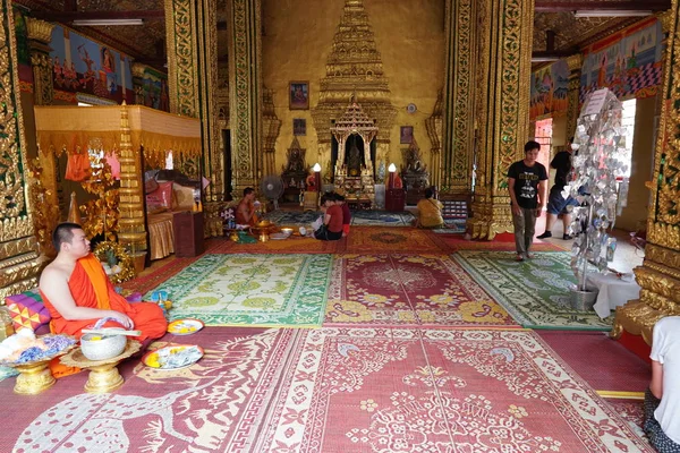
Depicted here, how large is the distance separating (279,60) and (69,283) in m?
13.6

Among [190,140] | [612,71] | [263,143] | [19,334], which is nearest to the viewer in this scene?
[19,334]

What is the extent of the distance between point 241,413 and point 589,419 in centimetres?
199

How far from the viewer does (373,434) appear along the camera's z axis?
99.7 inches

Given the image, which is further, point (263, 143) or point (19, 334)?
point (263, 143)

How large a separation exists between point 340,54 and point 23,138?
13.1 metres

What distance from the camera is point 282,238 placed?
863cm

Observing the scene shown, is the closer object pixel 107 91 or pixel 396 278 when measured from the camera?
pixel 396 278

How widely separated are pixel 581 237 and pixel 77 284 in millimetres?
4342

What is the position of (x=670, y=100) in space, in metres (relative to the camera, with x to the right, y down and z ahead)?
(2.34, -0.90, 3.34)

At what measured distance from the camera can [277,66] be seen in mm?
15578

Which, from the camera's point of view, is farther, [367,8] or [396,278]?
[367,8]

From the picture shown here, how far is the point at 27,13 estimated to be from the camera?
937 cm

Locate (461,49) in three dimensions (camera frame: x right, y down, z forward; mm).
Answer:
(3117, -4538, 12047)

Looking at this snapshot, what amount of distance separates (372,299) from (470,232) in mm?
4323

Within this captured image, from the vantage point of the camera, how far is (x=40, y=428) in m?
2.57

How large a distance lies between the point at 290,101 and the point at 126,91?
4.96 metres

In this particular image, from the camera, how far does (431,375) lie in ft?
10.5

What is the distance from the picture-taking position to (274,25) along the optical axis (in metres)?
15.5

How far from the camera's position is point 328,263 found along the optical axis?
6.61m

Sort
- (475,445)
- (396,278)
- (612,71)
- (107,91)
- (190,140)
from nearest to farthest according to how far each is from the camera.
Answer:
(475,445) < (396,278) < (190,140) < (612,71) < (107,91)

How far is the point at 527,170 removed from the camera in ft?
21.5

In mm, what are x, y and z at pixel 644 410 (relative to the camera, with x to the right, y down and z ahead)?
(1670, 1011, 2584)
